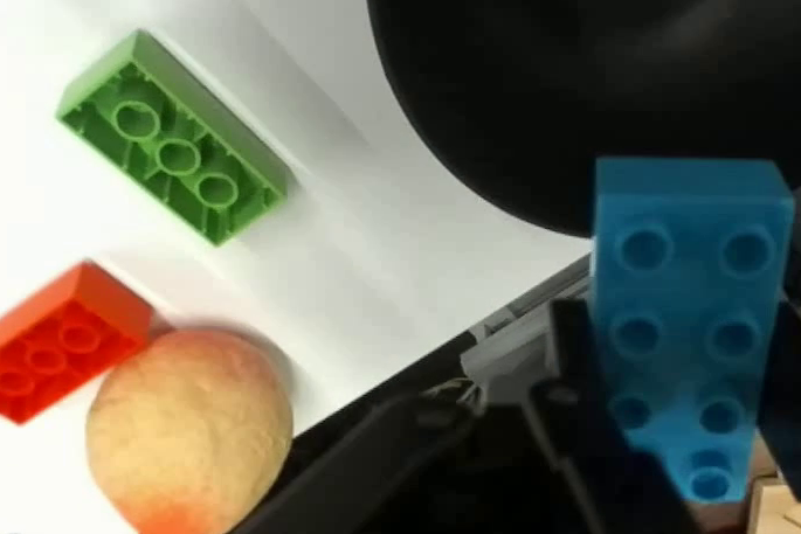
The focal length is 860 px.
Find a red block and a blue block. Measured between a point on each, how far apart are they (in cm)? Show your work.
Red block: pixel (73, 332), depth ≈ 30.6 cm
Blue block: pixel (691, 212), depth ≈ 14.3 cm
Gap across the image ≈ 18.9 cm
Depth gap = 30.6 - 14.3 = 16.3 cm
Distance = √(gap across the image² + depth gap²) = √(18.9² + 16.3²) = 25.0 cm
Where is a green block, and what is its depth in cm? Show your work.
Location: (140, 106)
Edge pixels: (138, 181), (216, 99)
Apparent size = √((216 - 138)² + (181 - 99)²) = 113 px
Physical size ≈ 3.6 cm
Depth = focal length × physical size / apparent size = 860 × 3.6 / 113 = 27.4 cm
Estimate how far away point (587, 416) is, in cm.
12.1
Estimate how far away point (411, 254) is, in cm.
33.8
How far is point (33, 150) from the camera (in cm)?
28.0
